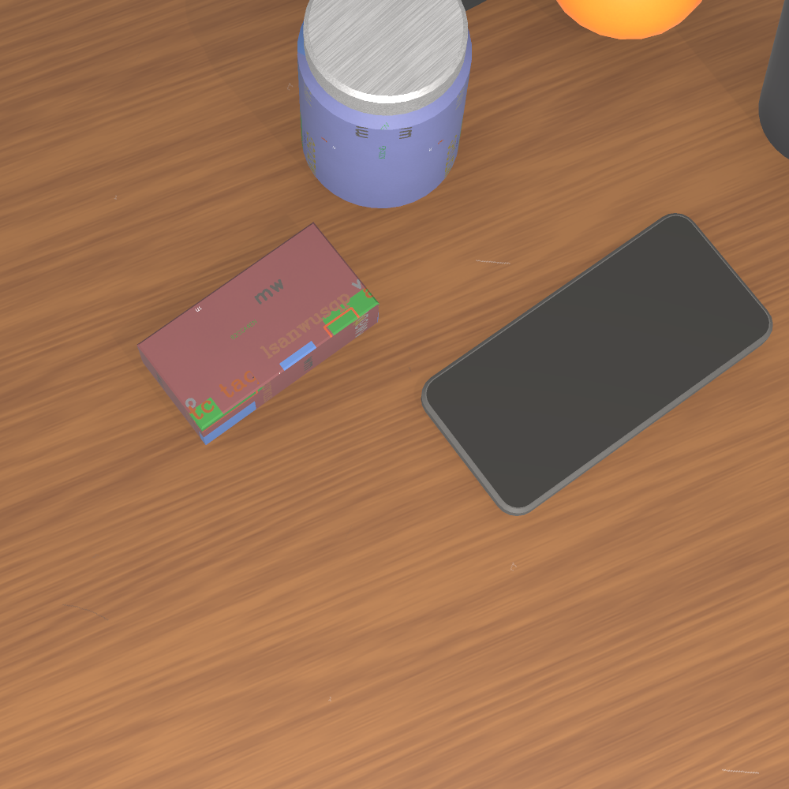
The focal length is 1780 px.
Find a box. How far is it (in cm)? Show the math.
Location: (259, 332)
Edge pixels: (169, 396), (350, 266)
Size in the image = sqrt((350 - 169)^2 + (396 - 266)^2) = 223 px
Real size: about 9.4 cm
Depth = focal length * real size / size in the image = 1780 * 9.4 / 223 = 75.0 cm
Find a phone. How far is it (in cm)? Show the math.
Location: (595, 363)
Edge pixels: (461, 458), (729, 265)
Size in the image = sqrt((729 - 461)^2 + (458 - 265)^2) = 330 px
Real size: about 14.7 cm
Depth = focal length * real size / size in the image = 1780 * 14.7 / 330 = 79.3 cm
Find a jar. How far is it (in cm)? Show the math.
Location: (383, 95)
Edge pixels: (300, 104), (464, 104)
Size in the image = 464 - 300 = 164 px
Real size: about 6.8 cm
Depth = focal length * real size / size in the image = 1780 * 6.8 / 164 = 73.8 cm
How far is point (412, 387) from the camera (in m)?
0.767
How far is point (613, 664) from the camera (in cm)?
73.5
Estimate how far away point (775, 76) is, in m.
0.761
